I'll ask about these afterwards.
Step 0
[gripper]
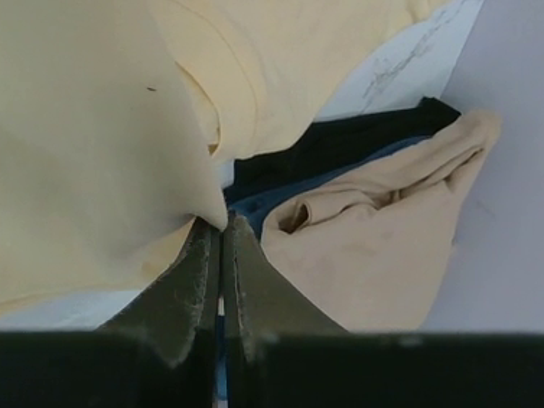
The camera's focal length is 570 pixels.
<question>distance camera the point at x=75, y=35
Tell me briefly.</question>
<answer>Approximately 16.9 centimetres.</answer>
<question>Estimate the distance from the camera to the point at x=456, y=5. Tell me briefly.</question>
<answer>About 43.3 centimetres.</answer>
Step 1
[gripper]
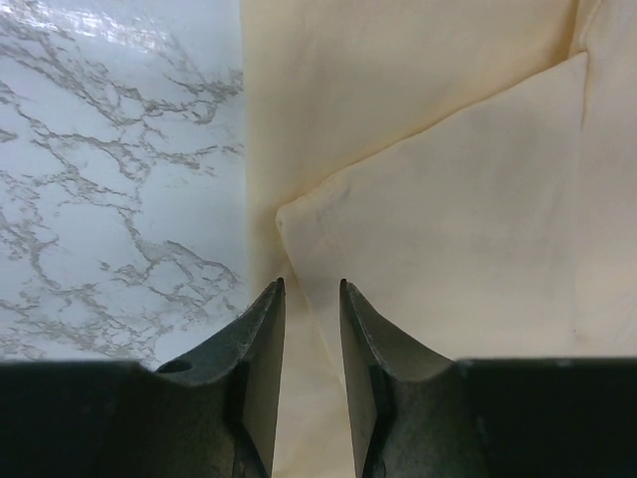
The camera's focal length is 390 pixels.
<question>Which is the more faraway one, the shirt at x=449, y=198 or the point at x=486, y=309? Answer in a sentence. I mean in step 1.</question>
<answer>It would be the point at x=486, y=309.</answer>
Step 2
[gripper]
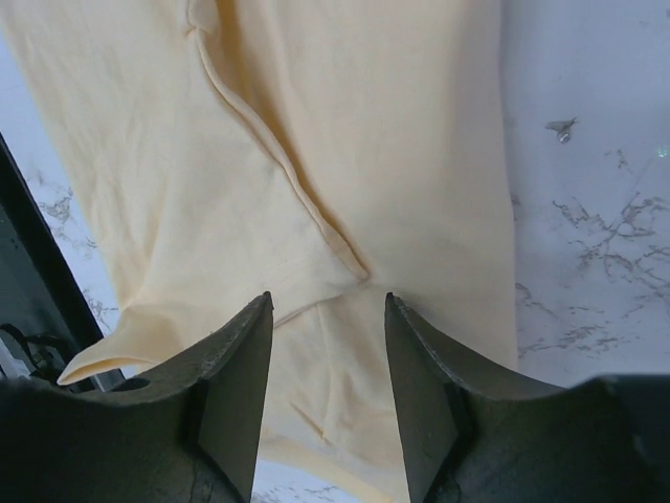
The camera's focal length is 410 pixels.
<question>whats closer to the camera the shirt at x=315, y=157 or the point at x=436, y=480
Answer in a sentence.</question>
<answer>The nearer one is the point at x=436, y=480.</answer>
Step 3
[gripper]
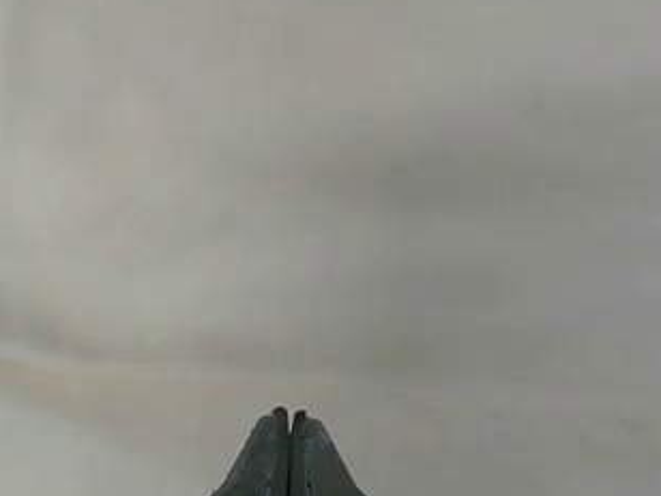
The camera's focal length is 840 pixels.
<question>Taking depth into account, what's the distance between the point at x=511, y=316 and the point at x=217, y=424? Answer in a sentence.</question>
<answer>The distance is about 8.4 centimetres.</answer>
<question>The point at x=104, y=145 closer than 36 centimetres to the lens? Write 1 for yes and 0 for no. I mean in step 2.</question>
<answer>1</answer>
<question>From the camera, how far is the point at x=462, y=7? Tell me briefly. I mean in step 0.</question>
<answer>44.2 centimetres, roughly.</answer>
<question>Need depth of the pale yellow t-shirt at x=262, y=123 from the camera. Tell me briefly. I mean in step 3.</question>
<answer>Estimated at 20.1 centimetres.</answer>
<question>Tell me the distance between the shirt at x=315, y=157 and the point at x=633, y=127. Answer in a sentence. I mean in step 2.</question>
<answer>It comes to 10.2 centimetres.</answer>
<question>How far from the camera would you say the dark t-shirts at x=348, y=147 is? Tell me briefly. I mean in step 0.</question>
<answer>41.2 centimetres, roughly.</answer>
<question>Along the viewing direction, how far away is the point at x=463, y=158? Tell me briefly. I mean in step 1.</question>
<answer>14.8 centimetres.</answer>
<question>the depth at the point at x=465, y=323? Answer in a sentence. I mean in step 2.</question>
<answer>It's 16.0 centimetres away.</answer>
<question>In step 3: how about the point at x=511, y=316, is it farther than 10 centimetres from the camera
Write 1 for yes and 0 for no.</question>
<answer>1</answer>
